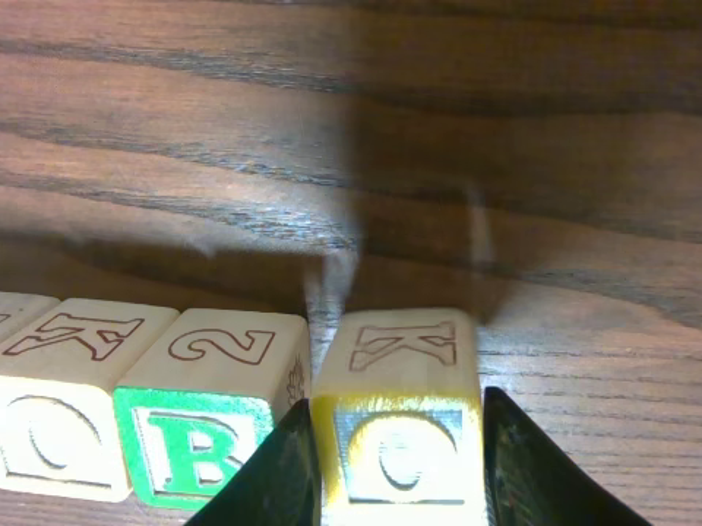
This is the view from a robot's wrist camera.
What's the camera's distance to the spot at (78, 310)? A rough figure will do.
~11 centimeters.

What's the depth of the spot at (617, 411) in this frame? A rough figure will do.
~11 centimeters.

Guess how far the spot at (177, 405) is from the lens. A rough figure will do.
~9 centimeters.

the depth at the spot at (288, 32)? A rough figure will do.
~9 centimeters.

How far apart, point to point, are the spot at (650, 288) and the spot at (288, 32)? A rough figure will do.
~9 centimeters.

